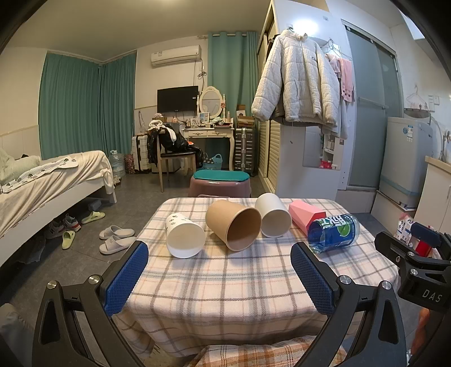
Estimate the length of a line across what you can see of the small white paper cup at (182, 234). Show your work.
Real span: about 7.1 cm
Endpoints: (165, 236), (205, 233)
Span in the image = sqrt((205 - 165)^2 + (236 - 233)^2) = 40 px
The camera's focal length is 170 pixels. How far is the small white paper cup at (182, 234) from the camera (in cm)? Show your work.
Depth = focal length * real span / span in the image = 170 * 7.1 / 40 = 30.2 cm
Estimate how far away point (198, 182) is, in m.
0.896
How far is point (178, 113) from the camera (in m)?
2.645
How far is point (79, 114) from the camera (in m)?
2.211
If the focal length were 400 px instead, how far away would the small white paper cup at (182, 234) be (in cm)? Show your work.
Depth = focal length * real span / span in the image = 400 * 7.1 / 40 = 71.0 cm
